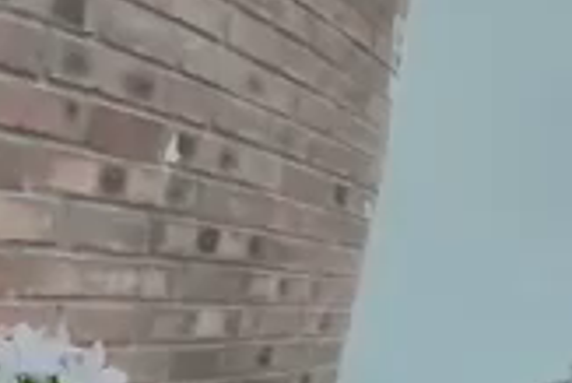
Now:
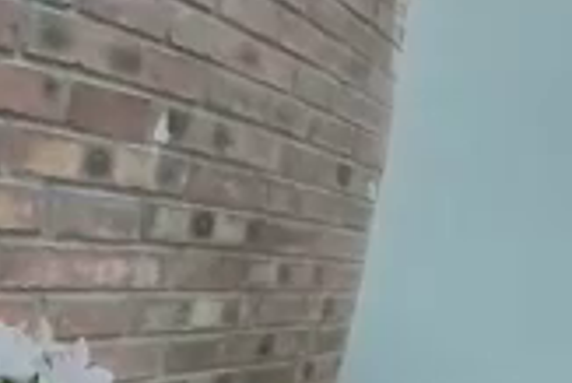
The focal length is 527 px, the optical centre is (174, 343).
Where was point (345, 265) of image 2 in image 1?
[342, 281]
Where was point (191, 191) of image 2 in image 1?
[197, 208]
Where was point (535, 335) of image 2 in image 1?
[522, 349]
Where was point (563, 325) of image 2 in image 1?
[549, 339]
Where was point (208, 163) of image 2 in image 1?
[214, 182]
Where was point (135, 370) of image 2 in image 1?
[141, 376]
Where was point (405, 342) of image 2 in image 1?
[398, 356]
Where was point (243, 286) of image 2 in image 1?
[245, 299]
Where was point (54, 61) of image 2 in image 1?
[75, 85]
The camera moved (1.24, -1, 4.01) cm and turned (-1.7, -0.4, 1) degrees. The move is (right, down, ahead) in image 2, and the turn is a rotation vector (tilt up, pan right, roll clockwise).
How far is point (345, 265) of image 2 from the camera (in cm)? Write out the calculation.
Match in image 1: (342, 281)
Lens distortion: small
Without the rotation = (342, 281) rotated by (1.7, 0.4, -1) degrees = (345, 262)
Shift in y = 262 - 265 = -3 px, too small to triangulate
Estimated depth: about 95.0 cm
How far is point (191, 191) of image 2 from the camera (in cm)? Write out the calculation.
Match in image 1: (197, 208)
Lens distortion: small
Without the rotation = (197, 208) rotated by (1.7, 0.4, -1) degrees = (198, 191)
Shift in x = 198 - 191 = 7 px, too small to triangulate
Estimated depth: about 65.9 cm
